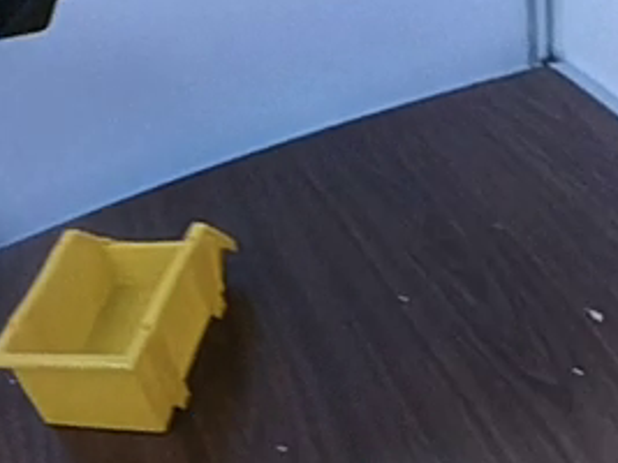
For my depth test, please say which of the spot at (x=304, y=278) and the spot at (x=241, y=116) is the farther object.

spot at (x=241, y=116)

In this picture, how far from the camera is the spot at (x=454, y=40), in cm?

86.0

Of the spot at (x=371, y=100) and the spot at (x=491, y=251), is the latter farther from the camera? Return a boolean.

false

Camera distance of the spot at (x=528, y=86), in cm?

79.8

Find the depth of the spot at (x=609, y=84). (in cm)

78.0

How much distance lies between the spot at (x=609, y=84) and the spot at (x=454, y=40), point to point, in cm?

18.1

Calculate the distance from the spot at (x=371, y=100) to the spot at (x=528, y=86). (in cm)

17.6

